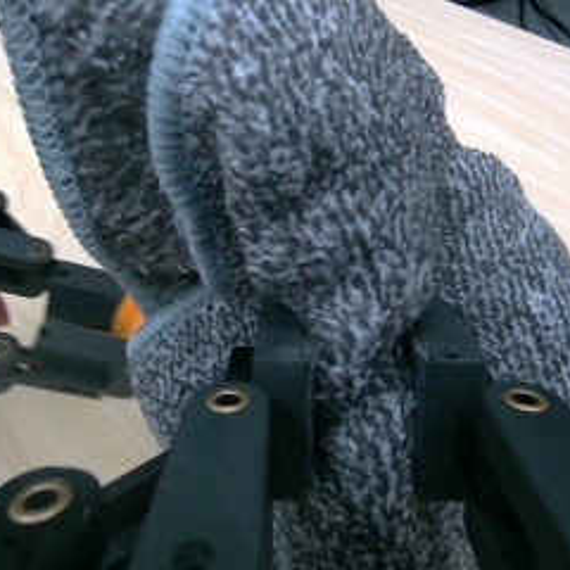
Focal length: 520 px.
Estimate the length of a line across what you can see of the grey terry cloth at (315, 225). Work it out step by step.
Actual size ~ 7.1 cm
Edge pixels: (129, 364), (447, 127)
Size in pixels = sqrt((447 - 129)**2 + (364 - 127)**2) = 397 px
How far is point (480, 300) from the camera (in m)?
0.09
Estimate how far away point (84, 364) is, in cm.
14.1
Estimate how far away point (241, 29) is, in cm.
6.5
